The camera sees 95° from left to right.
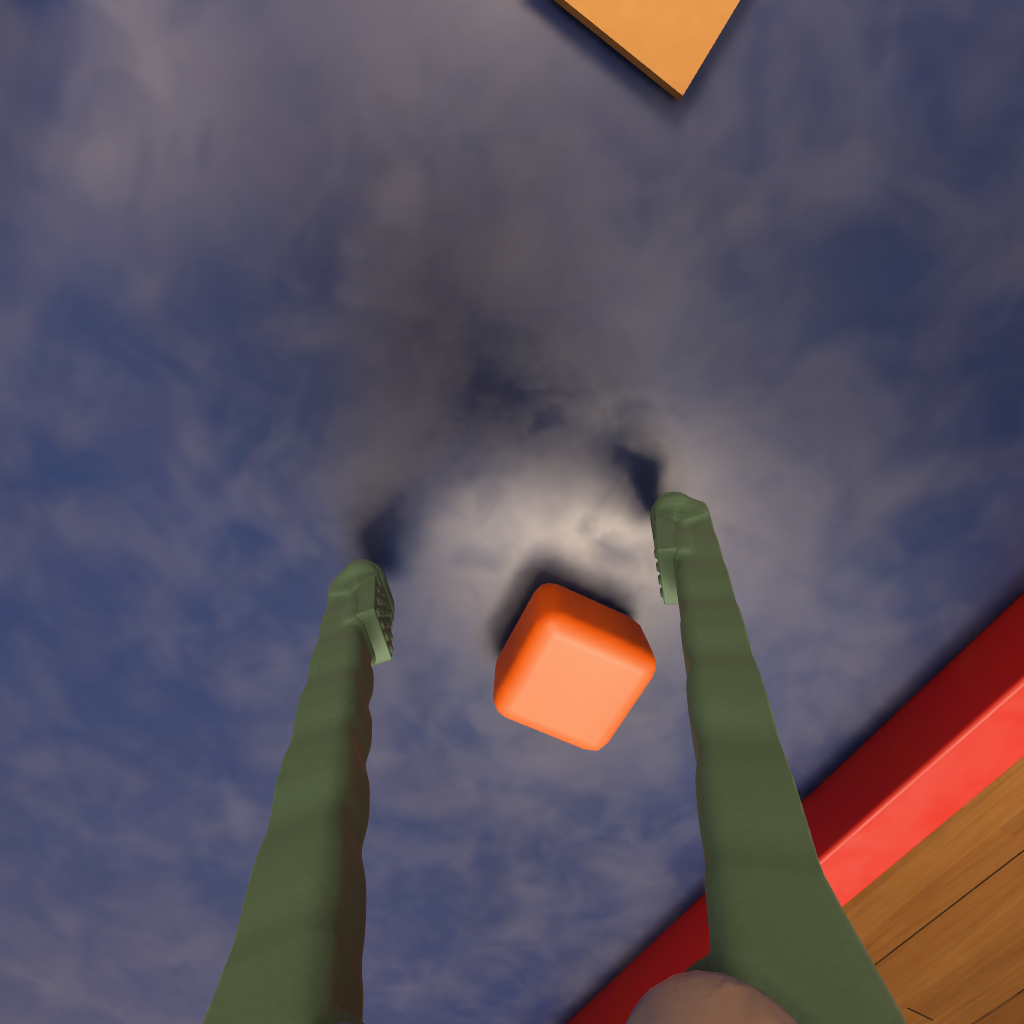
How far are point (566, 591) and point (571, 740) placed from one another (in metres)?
0.056

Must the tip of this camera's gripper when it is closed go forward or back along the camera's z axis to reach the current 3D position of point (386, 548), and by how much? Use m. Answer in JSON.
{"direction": "forward", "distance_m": 0.020}

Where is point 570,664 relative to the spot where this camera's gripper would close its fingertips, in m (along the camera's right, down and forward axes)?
(0.019, 0.038, -0.005)

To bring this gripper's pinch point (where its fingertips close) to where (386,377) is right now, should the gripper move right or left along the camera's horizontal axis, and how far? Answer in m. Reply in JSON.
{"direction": "left", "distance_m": 0.048}

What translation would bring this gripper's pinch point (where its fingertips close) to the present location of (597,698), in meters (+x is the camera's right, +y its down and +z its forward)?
(0.029, 0.052, -0.001)

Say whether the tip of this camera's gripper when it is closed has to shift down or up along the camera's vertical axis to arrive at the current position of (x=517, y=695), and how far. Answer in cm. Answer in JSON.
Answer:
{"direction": "down", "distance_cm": 5.1}

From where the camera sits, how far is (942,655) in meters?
0.205

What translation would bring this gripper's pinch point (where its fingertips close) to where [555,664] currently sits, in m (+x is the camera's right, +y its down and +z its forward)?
(0.013, 0.038, -0.005)

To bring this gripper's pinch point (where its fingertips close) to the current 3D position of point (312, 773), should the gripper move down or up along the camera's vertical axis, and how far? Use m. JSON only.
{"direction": "down", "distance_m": 0.029}

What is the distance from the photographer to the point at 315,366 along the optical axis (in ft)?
0.562

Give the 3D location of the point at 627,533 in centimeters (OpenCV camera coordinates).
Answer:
(4.7, 0.9, 18.9)

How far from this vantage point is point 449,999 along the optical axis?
10.94 inches

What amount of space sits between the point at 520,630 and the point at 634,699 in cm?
4.9

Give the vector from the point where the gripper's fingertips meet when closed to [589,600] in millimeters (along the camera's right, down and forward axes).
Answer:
(29, 20, 16)

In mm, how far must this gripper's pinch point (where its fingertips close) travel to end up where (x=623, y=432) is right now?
61

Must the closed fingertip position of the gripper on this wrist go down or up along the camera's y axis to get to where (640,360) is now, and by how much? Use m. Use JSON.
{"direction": "up", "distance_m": 0.071}

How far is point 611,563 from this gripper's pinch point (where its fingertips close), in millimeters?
44

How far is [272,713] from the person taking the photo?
218 mm

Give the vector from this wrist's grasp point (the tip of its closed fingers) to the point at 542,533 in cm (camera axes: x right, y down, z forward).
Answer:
(1.0, -0.8, 1.7)

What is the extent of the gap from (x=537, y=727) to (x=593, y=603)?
2.03 inches
